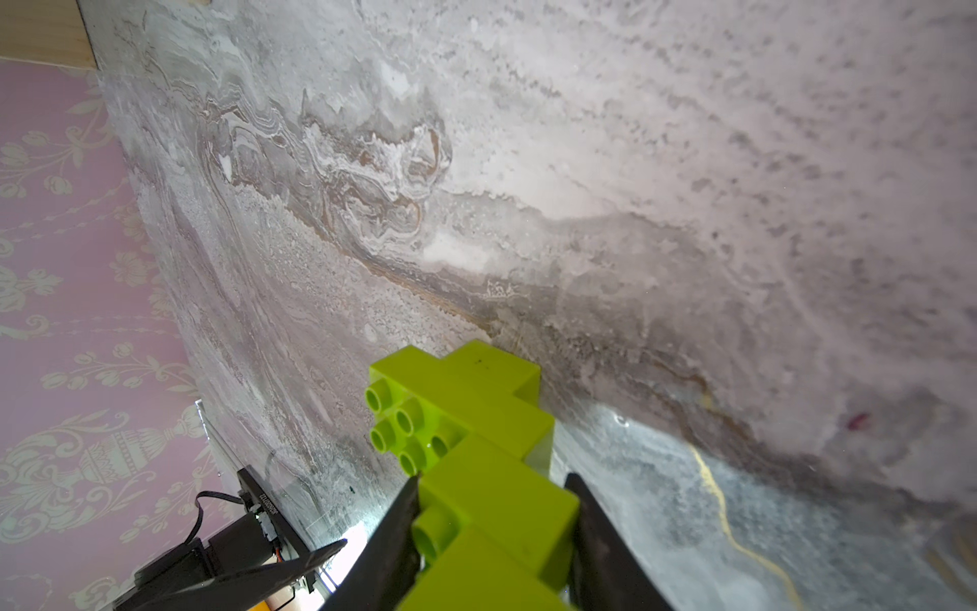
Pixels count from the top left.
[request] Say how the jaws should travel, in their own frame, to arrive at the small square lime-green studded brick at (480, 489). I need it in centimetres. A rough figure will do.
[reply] Left by 0 cm, then up by 2 cm, then back by 1 cm
